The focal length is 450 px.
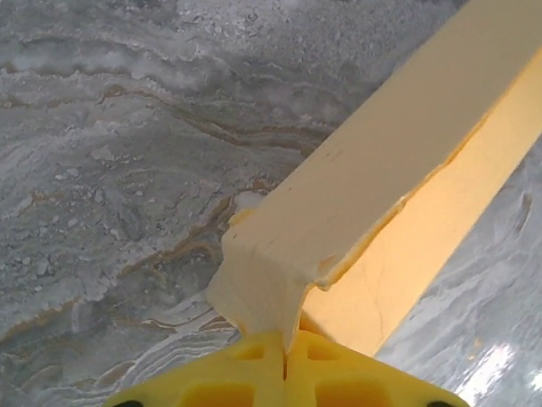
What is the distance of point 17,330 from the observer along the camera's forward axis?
189mm

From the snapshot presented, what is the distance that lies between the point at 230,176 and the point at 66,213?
7.7 cm

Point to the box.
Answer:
(409, 153)

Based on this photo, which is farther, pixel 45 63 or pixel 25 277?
pixel 45 63

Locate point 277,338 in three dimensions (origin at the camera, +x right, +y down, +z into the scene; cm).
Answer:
(0.1, 2.5, 8.5)

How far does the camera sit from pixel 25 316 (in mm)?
191

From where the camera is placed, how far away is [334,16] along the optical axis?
0.258m

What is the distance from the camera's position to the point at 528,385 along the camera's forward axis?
21.7cm

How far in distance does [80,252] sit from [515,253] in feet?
0.711

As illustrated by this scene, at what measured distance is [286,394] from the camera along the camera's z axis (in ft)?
0.216

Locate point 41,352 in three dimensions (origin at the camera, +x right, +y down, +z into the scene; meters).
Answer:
(-0.095, 0.062, 0.188)

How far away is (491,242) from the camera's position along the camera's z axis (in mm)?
234

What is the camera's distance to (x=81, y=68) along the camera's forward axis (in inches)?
8.85

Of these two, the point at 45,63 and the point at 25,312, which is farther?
the point at 45,63

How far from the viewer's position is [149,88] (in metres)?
0.227

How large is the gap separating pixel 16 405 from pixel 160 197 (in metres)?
0.102

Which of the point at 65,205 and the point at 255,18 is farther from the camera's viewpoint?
the point at 255,18

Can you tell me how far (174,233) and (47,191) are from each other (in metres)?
0.061
